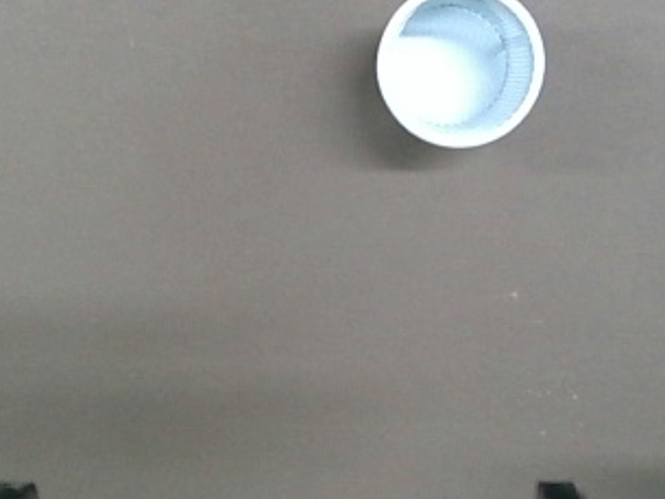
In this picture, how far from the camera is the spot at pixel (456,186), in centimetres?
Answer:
Depth: 57.3cm.
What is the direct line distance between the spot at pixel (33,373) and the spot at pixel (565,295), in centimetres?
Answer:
38.1cm
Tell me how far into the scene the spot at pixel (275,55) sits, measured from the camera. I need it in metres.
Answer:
Somewhere near 0.559m.
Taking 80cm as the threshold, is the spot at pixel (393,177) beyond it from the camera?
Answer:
no
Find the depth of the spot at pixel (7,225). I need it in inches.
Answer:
23.1in.
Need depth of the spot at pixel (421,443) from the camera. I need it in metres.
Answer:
I'd estimate 0.610m.
